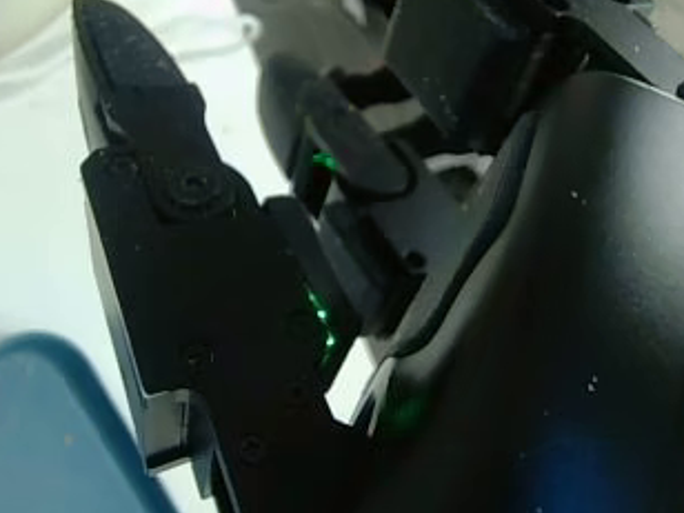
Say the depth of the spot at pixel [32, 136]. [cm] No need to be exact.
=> 33 cm, roughly.
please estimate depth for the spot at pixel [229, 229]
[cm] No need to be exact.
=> 8 cm or so.
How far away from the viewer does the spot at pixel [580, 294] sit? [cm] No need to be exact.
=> The depth is 6 cm.
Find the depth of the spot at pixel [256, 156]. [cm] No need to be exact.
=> 50 cm or so.
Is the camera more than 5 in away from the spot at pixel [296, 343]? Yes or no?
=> no
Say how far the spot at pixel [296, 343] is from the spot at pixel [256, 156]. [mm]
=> It's about 437 mm.
